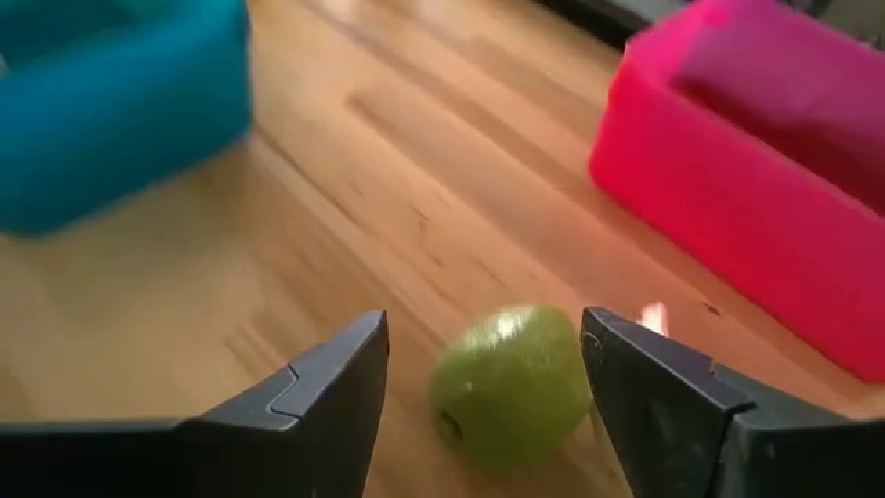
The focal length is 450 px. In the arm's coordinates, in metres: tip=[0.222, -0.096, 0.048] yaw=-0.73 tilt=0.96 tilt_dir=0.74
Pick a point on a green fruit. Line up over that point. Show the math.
Green fruit: pixel (509, 383)
Spot straight below the gripper: (472, 368)
Gap right in the picture ~ 0.011 m
Gap up in the picture ~ -0.005 m
Picture right, in the arm's axes = (cos(yaw), sin(yaw)) = (cos(-0.73), sin(-0.73)) = (0.745, -0.667)
Picture up, in the arm's axes = (-sin(yaw), cos(yaw)) = (0.667, 0.745)
Move = gap right * picture right + gap up * picture up = 0.011 * (0.745, -0.667) + (-0.005) * (0.667, 0.745) = (0.005, -0.011) m
Target = tip + move = (0.222, -0.096) + (0.005, -0.011) = (0.227, -0.107) m
Distance to move = sqrt(0.005**2 + (-0.011)**2) = 0.012 m
Lined up before the move (within 0.02 m)? 0.012 < 0.02, so yes
